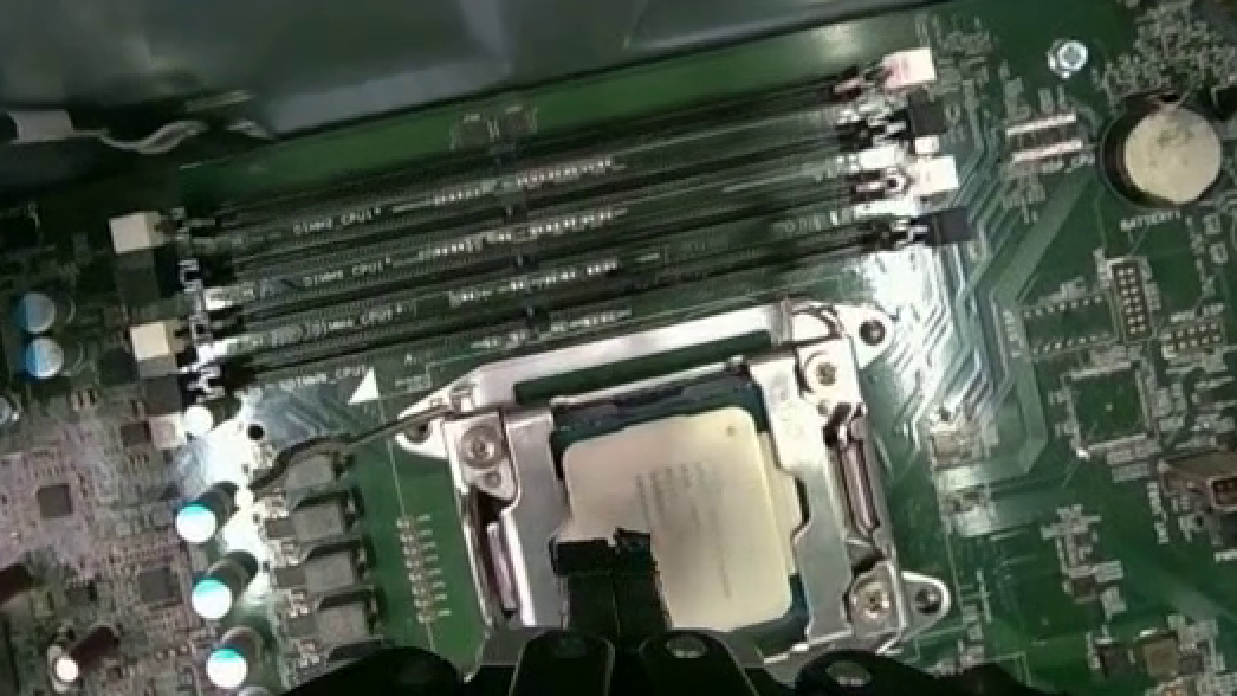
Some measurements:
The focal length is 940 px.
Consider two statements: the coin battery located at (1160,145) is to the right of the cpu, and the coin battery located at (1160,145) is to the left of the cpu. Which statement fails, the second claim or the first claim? the second claim
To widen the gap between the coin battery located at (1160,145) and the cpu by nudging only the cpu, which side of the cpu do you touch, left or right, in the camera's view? right
